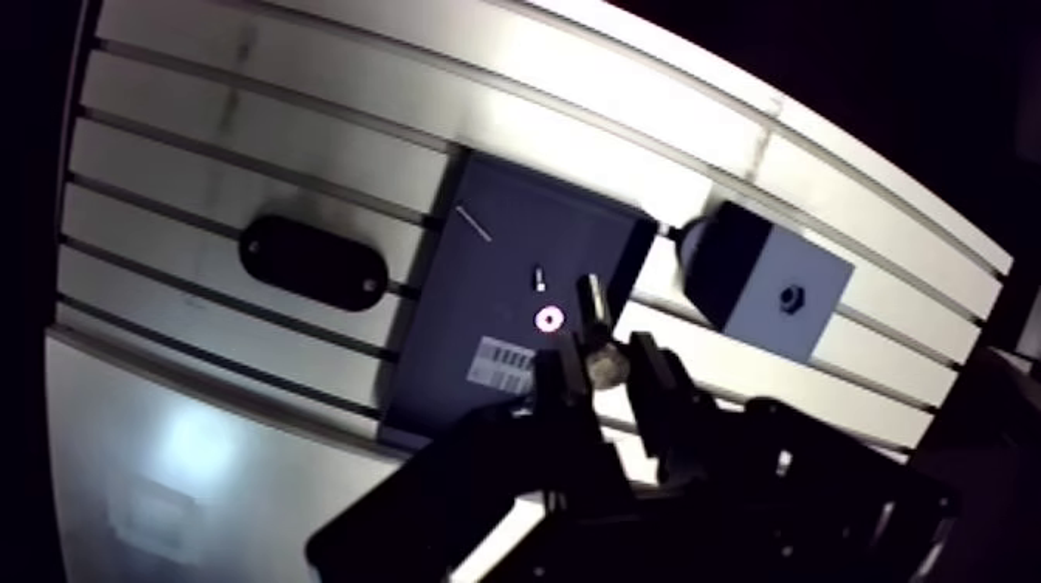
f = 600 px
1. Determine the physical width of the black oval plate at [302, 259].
44 mm.
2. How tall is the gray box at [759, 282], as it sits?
71 mm.
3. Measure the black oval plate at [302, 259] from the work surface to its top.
22 mm.
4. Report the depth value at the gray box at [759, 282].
332 mm.
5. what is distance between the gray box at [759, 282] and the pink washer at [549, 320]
142 mm.
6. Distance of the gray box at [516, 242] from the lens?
382 mm.
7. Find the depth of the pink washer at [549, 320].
401 mm.
